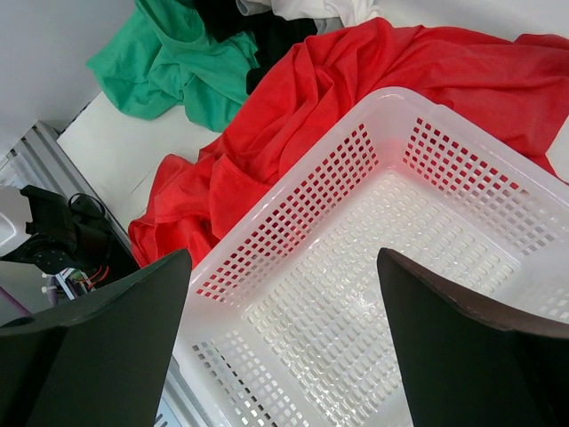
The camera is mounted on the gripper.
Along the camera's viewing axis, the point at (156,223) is 45.4 cm out.
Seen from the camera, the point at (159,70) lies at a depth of 53.7 cm.
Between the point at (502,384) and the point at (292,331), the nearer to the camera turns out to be the point at (502,384).
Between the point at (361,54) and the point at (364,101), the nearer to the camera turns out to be the point at (364,101).
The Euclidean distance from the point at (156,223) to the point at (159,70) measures 25.3 cm.
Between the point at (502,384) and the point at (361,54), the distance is 43.3 cm.
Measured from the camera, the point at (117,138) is 57.4 cm away.
